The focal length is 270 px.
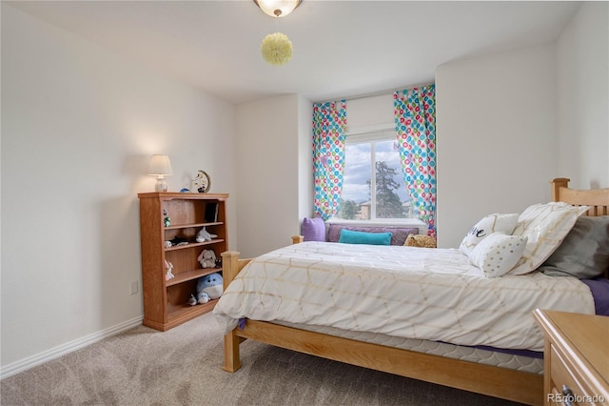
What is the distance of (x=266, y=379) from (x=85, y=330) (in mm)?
1692

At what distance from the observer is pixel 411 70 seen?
3.02m

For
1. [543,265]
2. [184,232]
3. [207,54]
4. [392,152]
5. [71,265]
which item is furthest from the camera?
[392,152]

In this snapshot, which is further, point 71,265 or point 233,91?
point 233,91

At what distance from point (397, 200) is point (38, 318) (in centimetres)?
372

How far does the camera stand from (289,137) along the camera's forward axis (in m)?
3.74

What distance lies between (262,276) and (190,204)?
6.11 feet

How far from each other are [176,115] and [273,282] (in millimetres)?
2445

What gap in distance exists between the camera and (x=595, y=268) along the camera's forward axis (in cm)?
132

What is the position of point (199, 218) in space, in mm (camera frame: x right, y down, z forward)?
(-1292, 193, 3371)

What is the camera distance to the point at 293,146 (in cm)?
372

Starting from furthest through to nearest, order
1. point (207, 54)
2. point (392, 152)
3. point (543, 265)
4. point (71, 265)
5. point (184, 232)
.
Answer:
point (392, 152) > point (184, 232) > point (207, 54) > point (71, 265) > point (543, 265)

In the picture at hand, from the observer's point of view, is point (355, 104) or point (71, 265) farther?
point (355, 104)

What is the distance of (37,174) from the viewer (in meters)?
2.07

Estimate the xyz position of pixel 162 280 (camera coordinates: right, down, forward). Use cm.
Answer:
(-135, 73, 260)

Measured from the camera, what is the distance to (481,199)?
9.12 feet

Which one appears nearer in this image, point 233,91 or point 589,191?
point 589,191

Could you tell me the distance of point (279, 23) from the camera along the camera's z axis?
2186 millimetres

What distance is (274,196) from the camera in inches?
151

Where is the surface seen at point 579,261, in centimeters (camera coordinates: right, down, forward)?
(136, 29, 135)

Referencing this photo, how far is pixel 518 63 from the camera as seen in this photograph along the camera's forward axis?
2635 millimetres

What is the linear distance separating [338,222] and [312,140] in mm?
1259

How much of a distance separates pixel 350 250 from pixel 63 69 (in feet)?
9.14
